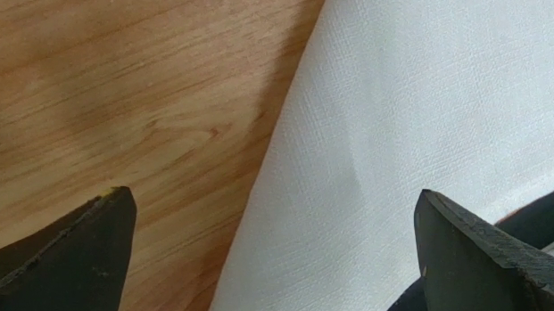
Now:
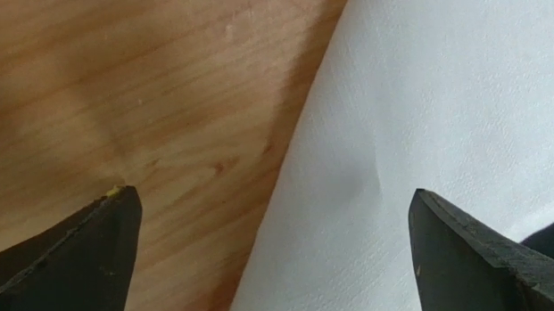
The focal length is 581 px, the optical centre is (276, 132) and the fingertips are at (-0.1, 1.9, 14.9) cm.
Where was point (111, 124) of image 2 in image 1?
[113, 84]
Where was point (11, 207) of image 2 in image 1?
[17, 159]
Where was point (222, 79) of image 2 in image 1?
[219, 47]
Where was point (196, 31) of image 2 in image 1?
[195, 0]
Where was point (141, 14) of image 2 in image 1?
out of view
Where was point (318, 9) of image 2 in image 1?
out of view
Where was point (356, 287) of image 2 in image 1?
[345, 245]
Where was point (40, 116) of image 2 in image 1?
[47, 73]
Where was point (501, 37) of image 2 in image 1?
[480, 19]
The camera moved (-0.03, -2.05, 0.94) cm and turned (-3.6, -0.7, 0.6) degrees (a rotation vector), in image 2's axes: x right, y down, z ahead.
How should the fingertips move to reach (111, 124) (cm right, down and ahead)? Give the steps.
Match in image 1: (113, 84)
Lens distortion: small
With the camera's turn undone = (113, 84) rotated by (3.6, 0.7, -0.6) degrees = (119, 49)
Shift in y = 49 − 124 = -75 px
Pixels from centre = 49 − 132 = -83 px
Depth = (focal length × move down − pixels from centre × move ahead) ÷ shift = (581 × (-2.05) − (-83) × 0.94) ÷ (-75) = (-1191.05 − (-78.02)) ÷ (-75) = -1113.03 ÷ (-75) = 14.8 cm
Right of the camera = (x − centre x) × depth ÷ focal length = (111 − 276) × 14.8 ÷ 581 = -4.2 cm
Down from the camera = (y − centre y) × depth ÷ focal length = (124 − 132) × 14.8 ÷ 581 = -0.2 cm
Offset = (right, down, depth) − fingertips = (-4.2, -0.2, 14.8) − (-0.1, 1.9, 14.9) = (-4.1, -2.1, -0.1) cm
Between the fingers? maybe
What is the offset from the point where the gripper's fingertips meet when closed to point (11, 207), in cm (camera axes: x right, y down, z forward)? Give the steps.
Match in image 1: (17, 159)
Lens distortion: small
With the camera's turn undone = (17, 159) rotated by (3.6, 0.7, -0.6) degrees = (26, 125)
Shift in y = 125 − 207 = -82 px
Pixels from centre = 125 − 132 = -7 px
Depth = (focal length × move down − pixels from centre × move ahead) ÷ shift = (581 × (-2.05) − (-7) × 0.94) ÷ (-82) = (-1191.05 − (-6.58)) ÷ (-82) = -1184.47 ÷ (-82) = 14.4 cm
Right of the camera = (x − centre x) × depth ÷ focal length = (11 − 276) × 14.4 ÷ 581 = -6.6 cm
Down from the camera = (y − centre y) × depth ÷ focal length = (207 − 132) × 14.4 ÷ 581 = 1.9 cm
Offset = (right, down, depth) − fingertips = (-6.6, 1.9, 14.4) − (-0.1, 1.9, 14.9) = (-6.5, 0.0, -0.5) cm
Between the fingers? no
